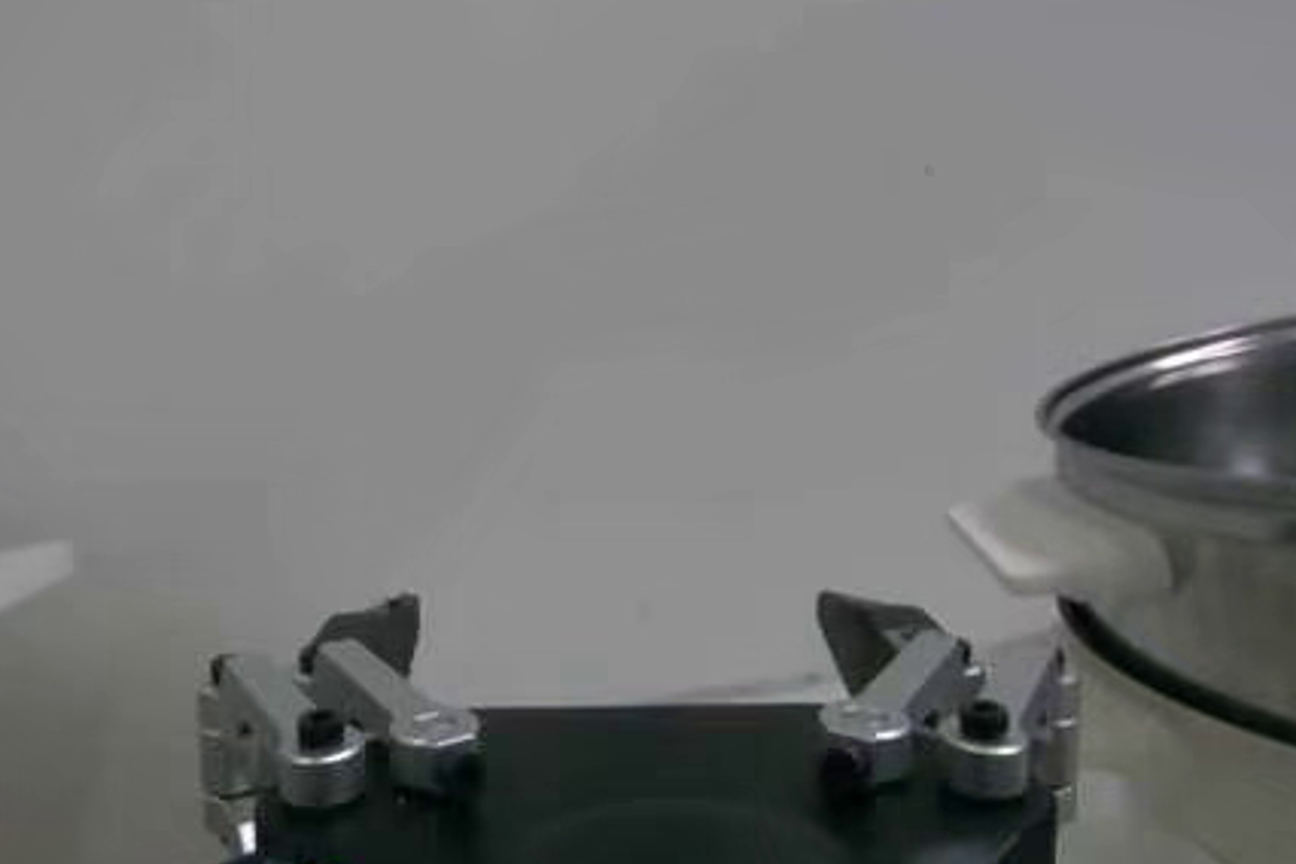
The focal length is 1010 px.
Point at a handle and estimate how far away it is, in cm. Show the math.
Position in the image: (1057, 546)
Edge pixels: (958, 529), (1164, 549)
Span in the image = sqrt((1164 - 958)**2 + (549 - 529)**2) = 207 px
Actual span ~ 6.5 cm
Depth = focal length * actual span / span in the image = 1010 * 6.5 / 207 = 31.7 cm
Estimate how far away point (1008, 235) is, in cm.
63.6
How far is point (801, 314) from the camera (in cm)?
65.1
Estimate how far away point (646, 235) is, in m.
0.651
